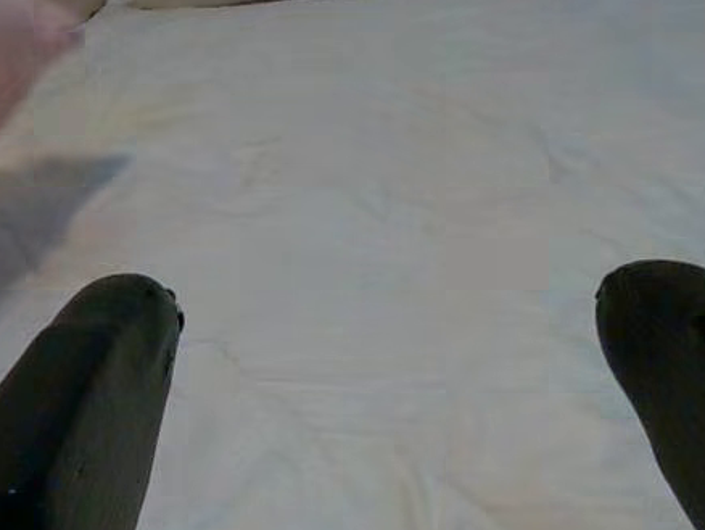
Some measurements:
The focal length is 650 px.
Looking through the camera, the point at 681,331 is about 0.081 m away.
The front-to-back separation from the point at 673,318 back to the point at 248,53 is 0.755 m.
The point at 651,118 sits 0.558 m from the camera.
In the real scene, the point at 248,53 and the point at 568,273 are separated by 0.595 m, point to point.
